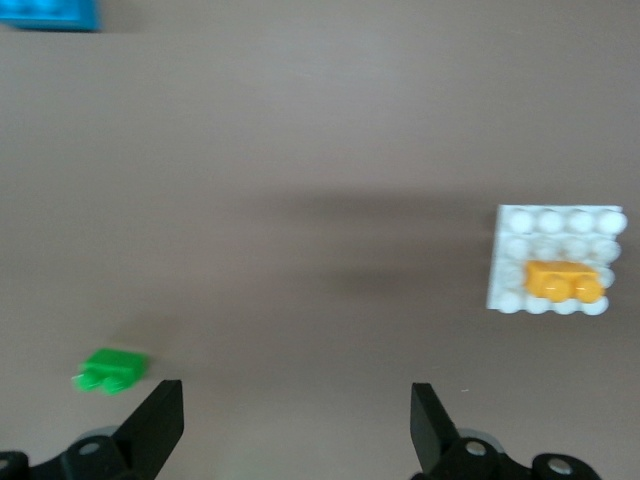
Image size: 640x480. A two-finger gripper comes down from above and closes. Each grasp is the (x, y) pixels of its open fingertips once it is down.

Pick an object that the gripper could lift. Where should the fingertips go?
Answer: [[132, 393], [140, 352]]

